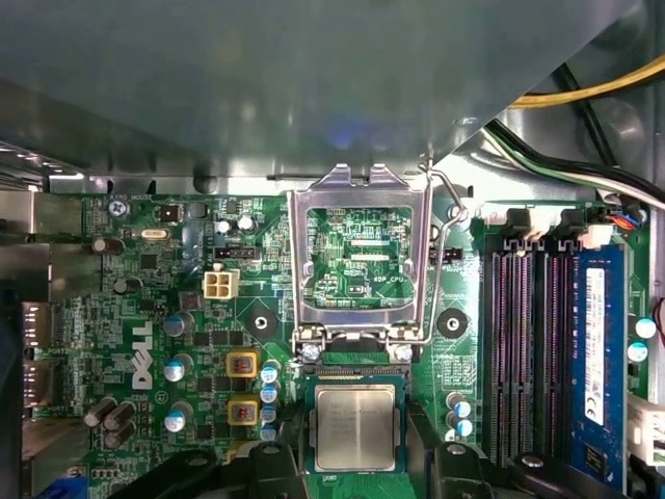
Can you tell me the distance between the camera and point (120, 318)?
160mm

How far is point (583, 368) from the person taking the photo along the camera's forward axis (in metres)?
0.150

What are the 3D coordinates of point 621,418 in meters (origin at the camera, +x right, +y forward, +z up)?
(0.093, 0.131, -0.053)

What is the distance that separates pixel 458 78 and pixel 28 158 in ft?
0.461

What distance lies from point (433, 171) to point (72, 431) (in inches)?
6.51

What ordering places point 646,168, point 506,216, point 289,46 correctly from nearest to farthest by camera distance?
point 289,46 < point 506,216 < point 646,168

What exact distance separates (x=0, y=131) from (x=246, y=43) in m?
0.088

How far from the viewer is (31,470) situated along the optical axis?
0.415 feet

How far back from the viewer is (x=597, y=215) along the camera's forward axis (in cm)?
16.0

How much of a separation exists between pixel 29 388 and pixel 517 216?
0.190 meters

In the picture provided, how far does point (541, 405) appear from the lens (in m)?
0.158

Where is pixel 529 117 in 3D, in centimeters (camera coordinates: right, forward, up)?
(8.4, 17.3, 5.8)

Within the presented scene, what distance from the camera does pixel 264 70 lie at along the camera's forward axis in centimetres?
7.0

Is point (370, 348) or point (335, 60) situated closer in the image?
point (335, 60)

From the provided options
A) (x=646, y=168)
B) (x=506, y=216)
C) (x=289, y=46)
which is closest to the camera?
(x=289, y=46)

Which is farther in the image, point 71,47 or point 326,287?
point 326,287

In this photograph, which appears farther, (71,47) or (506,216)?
(506,216)

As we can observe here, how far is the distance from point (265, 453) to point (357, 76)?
94 mm

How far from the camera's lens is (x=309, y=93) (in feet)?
0.264

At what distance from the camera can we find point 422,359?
16.3 cm

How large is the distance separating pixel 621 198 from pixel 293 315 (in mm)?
139

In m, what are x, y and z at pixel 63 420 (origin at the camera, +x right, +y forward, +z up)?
(-0.103, 0.155, -0.063)

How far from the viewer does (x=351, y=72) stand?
71 mm
